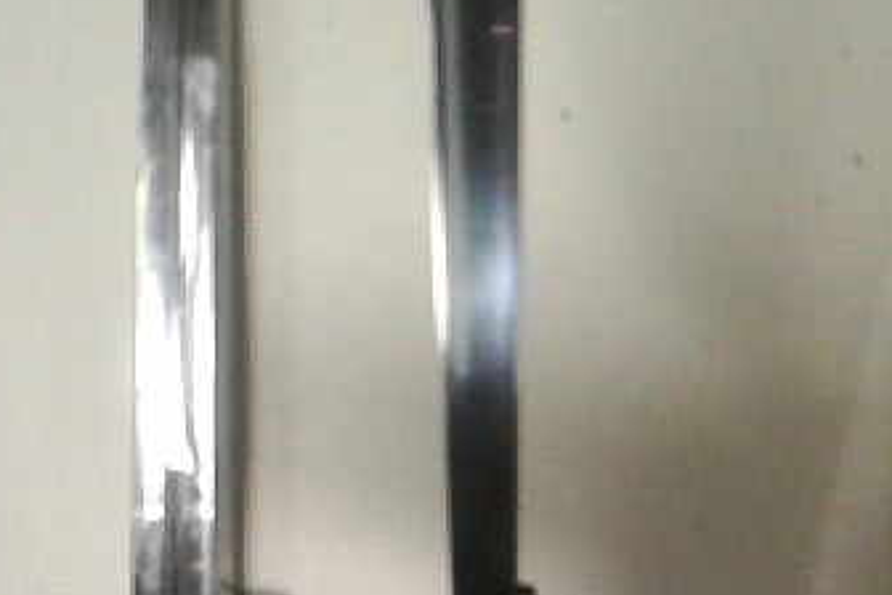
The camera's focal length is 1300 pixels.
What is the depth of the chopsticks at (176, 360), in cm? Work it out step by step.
Actual size ≈ 1.3 cm
Opposite edges: (136, 360), (237, 361)
Size in pixels = sqrt((237 - 136)^2 + (361 - 360)^2) = 101 px
Distance from the camera = focal length * actual size / size in pixels = 1300 * 1.3 / 101 = 16.7 cm
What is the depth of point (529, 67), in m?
0.147
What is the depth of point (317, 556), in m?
0.165
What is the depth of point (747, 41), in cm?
14.2
